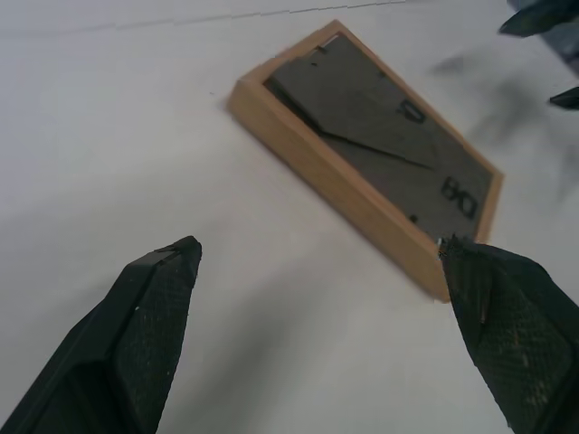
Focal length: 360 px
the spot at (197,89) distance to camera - 0.20 m.
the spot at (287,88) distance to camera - 0.19 m.
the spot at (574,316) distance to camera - 0.06 m.
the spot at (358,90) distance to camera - 0.22 m.
